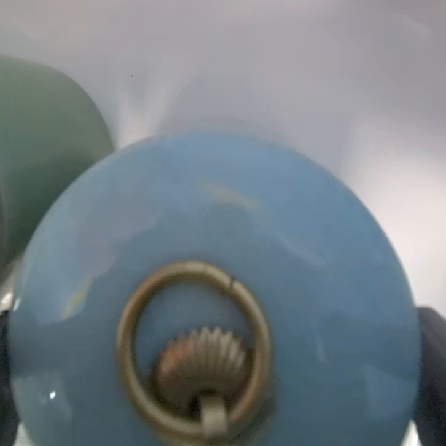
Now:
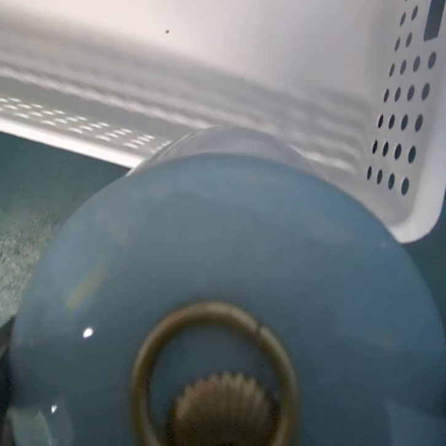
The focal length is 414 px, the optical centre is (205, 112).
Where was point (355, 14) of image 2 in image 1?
hidden
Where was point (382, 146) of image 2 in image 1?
out of view
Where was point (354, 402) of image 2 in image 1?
moved
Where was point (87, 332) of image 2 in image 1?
moved
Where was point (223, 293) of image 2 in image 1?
moved
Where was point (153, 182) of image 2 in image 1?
moved
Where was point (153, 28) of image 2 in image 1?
hidden
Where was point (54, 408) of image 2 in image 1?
moved
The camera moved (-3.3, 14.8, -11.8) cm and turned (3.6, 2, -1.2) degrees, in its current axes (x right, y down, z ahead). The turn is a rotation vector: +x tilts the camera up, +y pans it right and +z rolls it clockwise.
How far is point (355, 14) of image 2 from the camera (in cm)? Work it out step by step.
In image 1: hidden, so can't triangulate
Estimated depth ≈ 27.8 cm
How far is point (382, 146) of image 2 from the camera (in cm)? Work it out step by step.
In image 1: out of view, so can't triangulate
Estimated depth ≈ 25.0 cm
